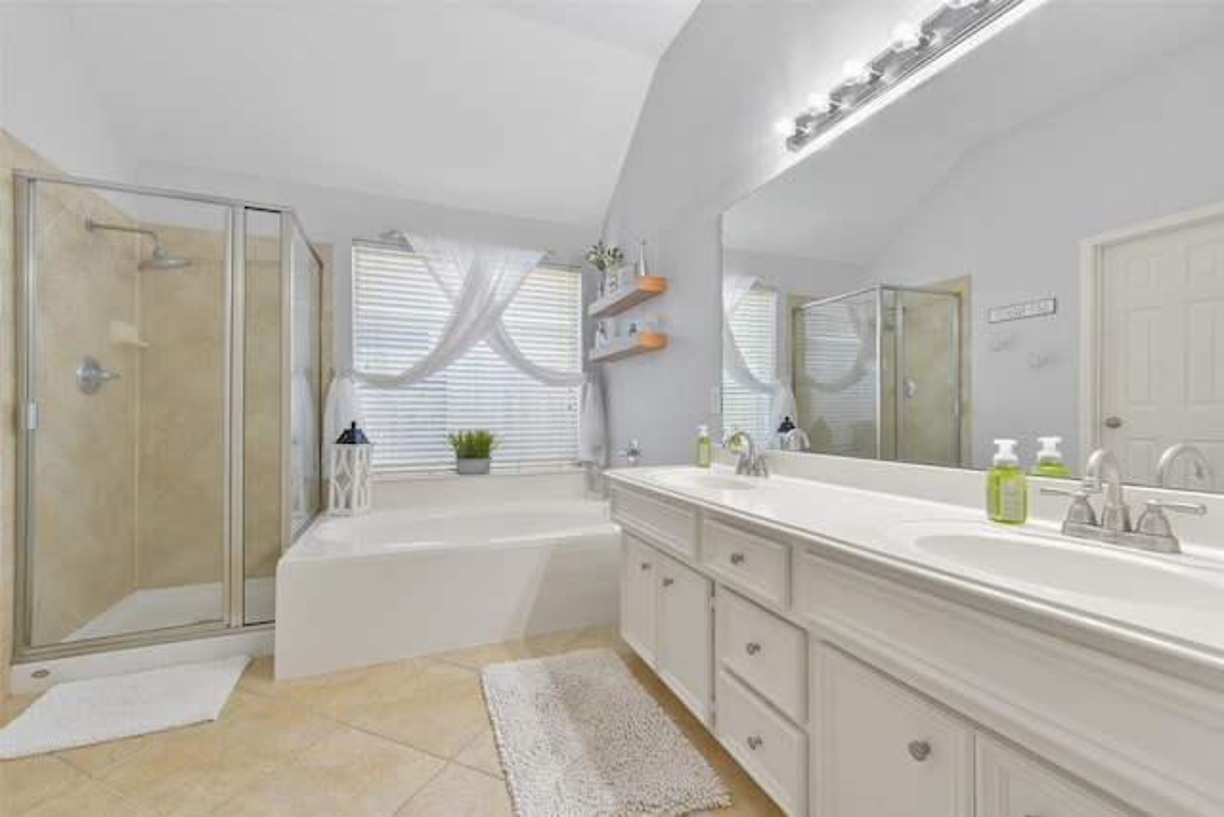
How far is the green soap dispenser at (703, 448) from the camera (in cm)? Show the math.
Opposite edges: (704, 424), (704, 467)
Real span ~ 17.8 cm
Span in the image = 467 - 424 = 43 px
Focal length ~ 520 px
Distance from the camera = focal length * real span / span in the image = 520 * 17.8 / 43 = 215.3 cm
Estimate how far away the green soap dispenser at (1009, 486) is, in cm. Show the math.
Opposite edges: (1006, 438), (1006, 524)
Real span ~ 17.1 cm
Span in the image = 524 - 438 = 86 px
Distance from the camera = focal length * real span / span in the image = 520 * 17.1 / 86 = 103.4 cm
